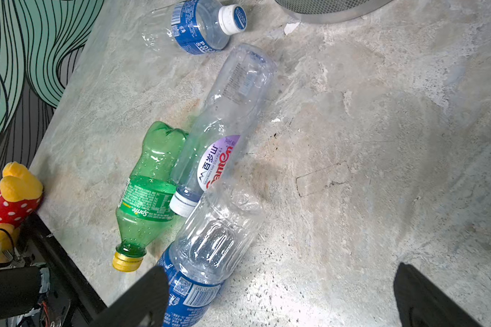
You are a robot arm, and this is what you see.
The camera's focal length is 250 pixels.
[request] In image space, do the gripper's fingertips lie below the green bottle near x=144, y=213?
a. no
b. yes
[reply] b
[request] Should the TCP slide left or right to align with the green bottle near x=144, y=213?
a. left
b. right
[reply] a
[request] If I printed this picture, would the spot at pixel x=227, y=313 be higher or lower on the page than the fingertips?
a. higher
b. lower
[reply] b
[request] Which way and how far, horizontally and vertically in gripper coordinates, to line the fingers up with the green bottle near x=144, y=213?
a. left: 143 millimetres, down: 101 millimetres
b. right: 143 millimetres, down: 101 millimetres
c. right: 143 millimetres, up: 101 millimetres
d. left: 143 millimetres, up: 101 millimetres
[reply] a
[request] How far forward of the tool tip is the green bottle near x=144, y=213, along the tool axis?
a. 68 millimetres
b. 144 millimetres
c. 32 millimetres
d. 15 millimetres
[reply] b
